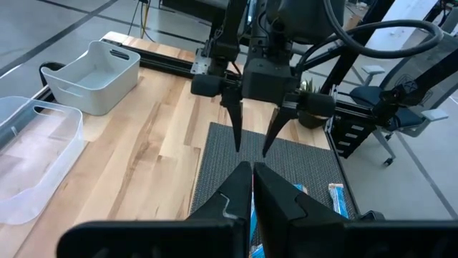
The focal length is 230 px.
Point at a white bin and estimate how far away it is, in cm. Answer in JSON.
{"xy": [86, 94], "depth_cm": 48.7}
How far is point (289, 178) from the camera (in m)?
0.544
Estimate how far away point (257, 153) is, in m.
0.579
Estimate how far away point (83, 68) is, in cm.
60.1
